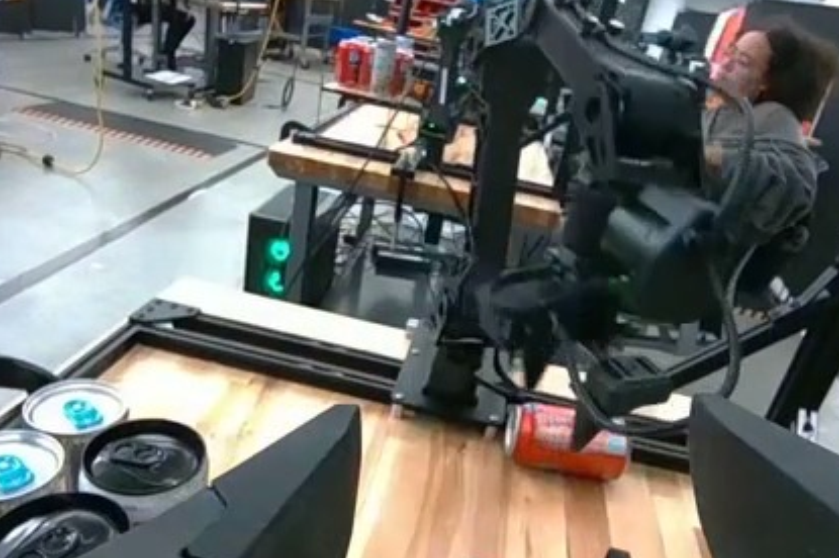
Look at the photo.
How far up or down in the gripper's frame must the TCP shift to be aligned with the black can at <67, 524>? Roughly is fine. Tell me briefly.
Go 11 cm down.
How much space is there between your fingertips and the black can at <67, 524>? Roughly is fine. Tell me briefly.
Close to 24 cm.
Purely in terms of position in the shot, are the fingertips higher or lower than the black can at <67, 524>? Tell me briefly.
The fingertips are higher in the shot.
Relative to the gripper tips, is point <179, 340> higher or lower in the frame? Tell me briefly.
Point <179, 340> is higher in the frame.
